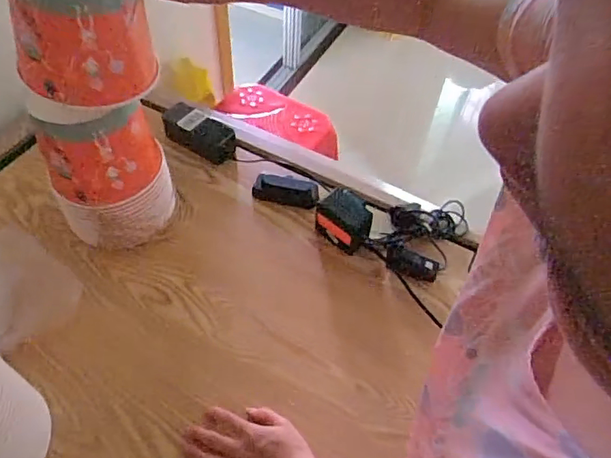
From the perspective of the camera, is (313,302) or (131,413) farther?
(313,302)

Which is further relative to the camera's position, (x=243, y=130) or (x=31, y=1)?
(x=243, y=130)

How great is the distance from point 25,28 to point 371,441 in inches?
23.67

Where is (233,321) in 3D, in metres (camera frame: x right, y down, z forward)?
(-0.101, 0.130, 0.706)

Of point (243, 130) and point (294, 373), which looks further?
point (243, 130)

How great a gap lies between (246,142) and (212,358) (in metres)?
0.39

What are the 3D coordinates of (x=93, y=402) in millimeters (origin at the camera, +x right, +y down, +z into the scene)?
(-267, 218, 630)

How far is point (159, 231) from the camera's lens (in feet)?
2.48

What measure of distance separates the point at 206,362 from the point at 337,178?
1.263 feet

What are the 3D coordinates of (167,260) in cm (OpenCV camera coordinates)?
(-20.6, 4.7, 74.7)

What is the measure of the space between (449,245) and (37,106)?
599mm

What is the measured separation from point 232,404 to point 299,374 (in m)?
0.10

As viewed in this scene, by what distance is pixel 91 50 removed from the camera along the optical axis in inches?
20.69

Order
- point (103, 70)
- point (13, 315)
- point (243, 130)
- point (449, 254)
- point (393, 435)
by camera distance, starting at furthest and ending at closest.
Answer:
1. point (243, 130)
2. point (449, 254)
3. point (13, 315)
4. point (393, 435)
5. point (103, 70)

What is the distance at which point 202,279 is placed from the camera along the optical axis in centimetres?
73.7

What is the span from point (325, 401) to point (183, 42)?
38.60 inches

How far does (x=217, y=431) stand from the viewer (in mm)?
580

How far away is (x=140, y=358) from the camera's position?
0.67m

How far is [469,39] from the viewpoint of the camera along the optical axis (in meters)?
0.47

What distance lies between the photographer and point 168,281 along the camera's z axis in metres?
0.73

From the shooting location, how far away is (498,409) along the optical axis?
0.29 metres

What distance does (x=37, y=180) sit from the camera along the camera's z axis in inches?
32.07

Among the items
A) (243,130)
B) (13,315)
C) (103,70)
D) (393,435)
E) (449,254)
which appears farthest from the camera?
(243,130)
